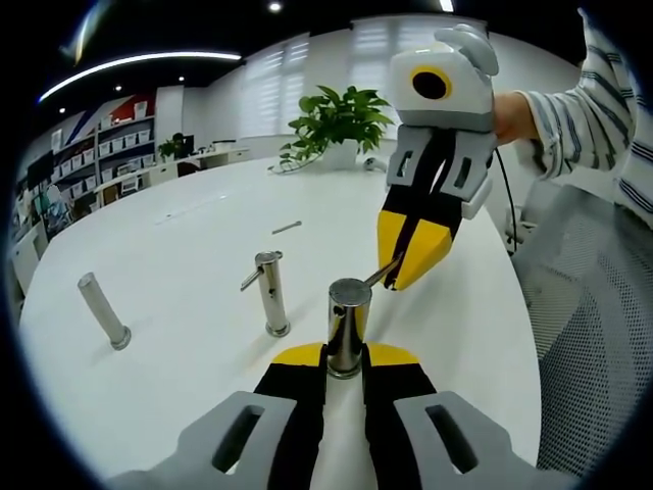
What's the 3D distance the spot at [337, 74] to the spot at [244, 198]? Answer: Around 8.9 feet
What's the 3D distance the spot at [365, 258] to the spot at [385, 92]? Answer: Around 8.3 feet
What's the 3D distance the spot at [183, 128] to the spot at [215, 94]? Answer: Around 3.4 feet
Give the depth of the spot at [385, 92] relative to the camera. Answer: Around 6.4 feet
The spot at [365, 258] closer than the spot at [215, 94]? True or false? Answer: True
